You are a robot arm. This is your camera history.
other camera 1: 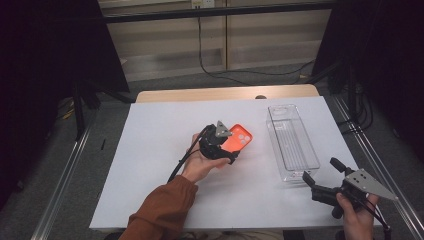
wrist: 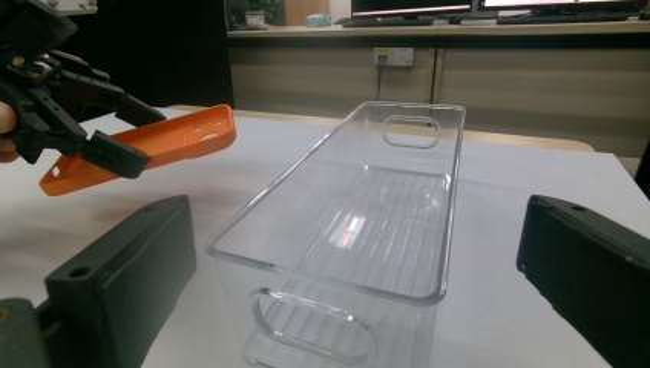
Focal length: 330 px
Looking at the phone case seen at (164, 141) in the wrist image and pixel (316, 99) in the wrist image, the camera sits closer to the phone case seen at (164, 141) in the wrist image.
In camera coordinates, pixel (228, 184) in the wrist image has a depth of 35 centimeters.
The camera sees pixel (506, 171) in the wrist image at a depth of 35 centimeters.
